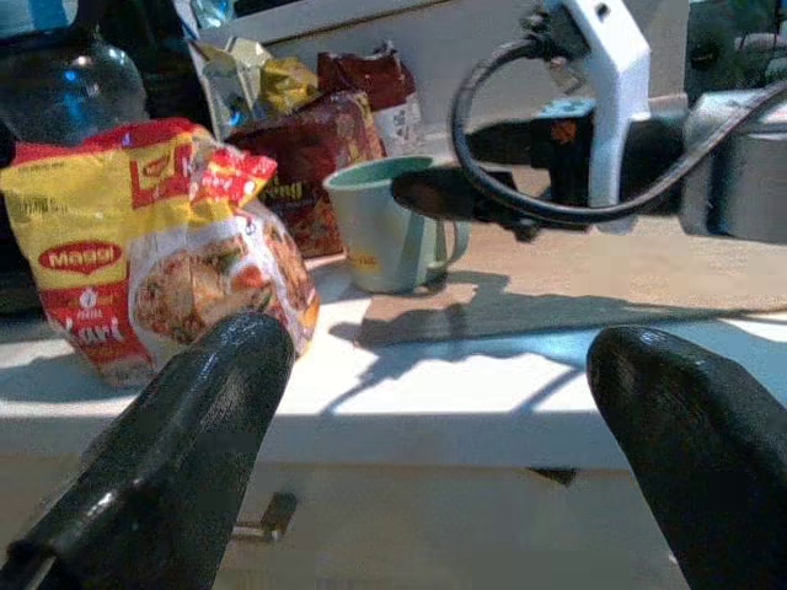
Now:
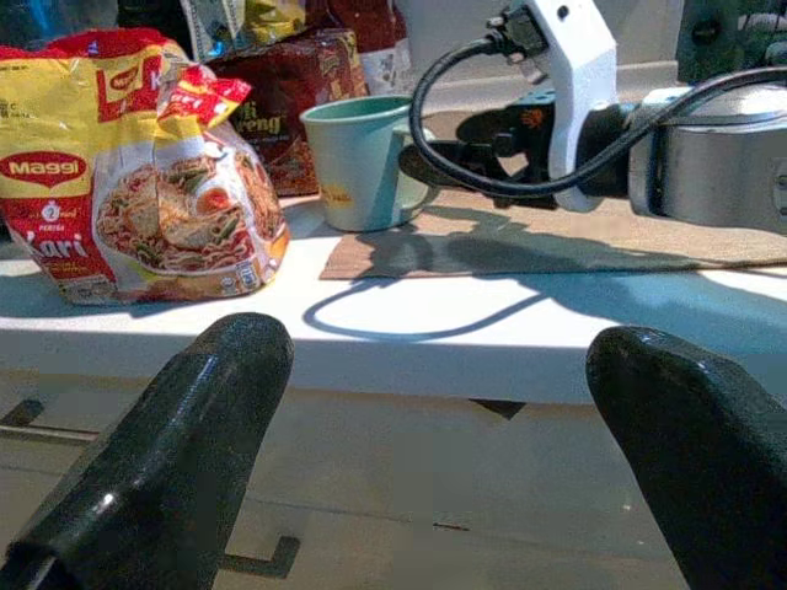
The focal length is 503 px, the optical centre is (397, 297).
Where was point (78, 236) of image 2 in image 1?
[114, 321]
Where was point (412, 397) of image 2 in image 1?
[459, 466]
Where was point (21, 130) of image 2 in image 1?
[60, 223]
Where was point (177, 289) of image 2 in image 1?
hidden
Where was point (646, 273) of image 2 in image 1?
[687, 322]
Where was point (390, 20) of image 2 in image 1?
[399, 78]
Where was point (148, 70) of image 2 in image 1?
[179, 157]
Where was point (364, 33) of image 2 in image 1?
[375, 92]
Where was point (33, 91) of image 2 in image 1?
[71, 185]
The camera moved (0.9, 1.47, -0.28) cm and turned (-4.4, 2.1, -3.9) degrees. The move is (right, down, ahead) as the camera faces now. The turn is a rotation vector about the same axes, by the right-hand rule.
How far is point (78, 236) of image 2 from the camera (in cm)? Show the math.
Match in image 1: (114, 321)
Lens distortion: small
Corrected for the turn = (114, 321) rotated by (4.4, -2.1, 3.9) degrees = (89, 262)
Parallax in y = 262 − 236 = 26 px
Pixels from centre = 262 − 297 = -35 px
Depth = (focal length × move down − pixels from centre × move ahead) / parallax = (503 × 1.47 − (-35) × (-0.28)) / 26 = (739.41 − 9.8) / 26 = 729.61 / 26 = 28.1 cm
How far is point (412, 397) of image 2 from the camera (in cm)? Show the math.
Match in image 1: (459, 466)
Lens distortion: small
Corrected for the turn = (459, 466) rotated by (4.4, -2.1, 3.9) degrees = (429, 427)
Parallax in y = 427 − 397 = 30 px
Pixels from centre = 427 − 297 = 130 px
Depth = (focal length × move down − pixels from centre × move ahead) / parallax = (503 × 1.47 − 130 × (-0.28)) / 30 = (739.41 − (-36.4)) / 30 = 775.81 / 30 = 25.9 cm
